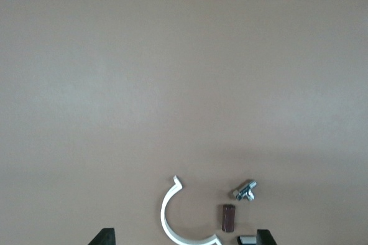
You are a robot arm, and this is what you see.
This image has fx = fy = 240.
Operator: How far are the gripper fingertips from the brown block at (229, 217) (m)?
Robot: 0.423 meters
